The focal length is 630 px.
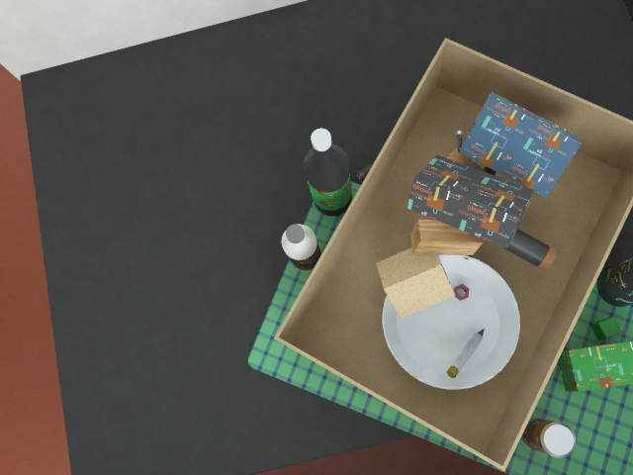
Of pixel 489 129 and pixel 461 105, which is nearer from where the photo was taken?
pixel 489 129

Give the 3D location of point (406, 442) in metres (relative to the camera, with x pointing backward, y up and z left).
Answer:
(-1.856, -0.608, -0.268)

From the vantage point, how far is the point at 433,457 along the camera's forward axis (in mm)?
1840

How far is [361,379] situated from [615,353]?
1.422ft

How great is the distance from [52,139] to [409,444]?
4.218 feet

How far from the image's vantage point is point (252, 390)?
1155mm

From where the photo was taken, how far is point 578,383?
1.04 meters

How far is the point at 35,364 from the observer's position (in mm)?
2005

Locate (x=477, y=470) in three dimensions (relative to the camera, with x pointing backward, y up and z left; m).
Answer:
(-1.822, -0.678, -0.468)

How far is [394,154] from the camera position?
46.60 inches

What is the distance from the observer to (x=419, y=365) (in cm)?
112.8

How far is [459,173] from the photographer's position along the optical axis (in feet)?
3.42

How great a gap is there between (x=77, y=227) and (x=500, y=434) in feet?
2.91

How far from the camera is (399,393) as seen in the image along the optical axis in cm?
112.7

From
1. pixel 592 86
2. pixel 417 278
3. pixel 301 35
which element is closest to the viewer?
pixel 417 278

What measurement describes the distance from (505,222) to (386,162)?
0.27 metres

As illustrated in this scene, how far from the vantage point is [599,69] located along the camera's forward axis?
1246 millimetres

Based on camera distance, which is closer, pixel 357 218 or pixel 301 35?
pixel 357 218

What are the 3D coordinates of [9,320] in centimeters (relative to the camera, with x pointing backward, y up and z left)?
(-204.7, -27.0, 100.4)

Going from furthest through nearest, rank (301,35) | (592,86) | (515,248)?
(301,35)
(592,86)
(515,248)

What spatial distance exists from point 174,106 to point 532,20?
75.9cm

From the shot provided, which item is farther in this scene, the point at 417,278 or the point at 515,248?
the point at 515,248

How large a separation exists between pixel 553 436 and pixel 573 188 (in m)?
0.47
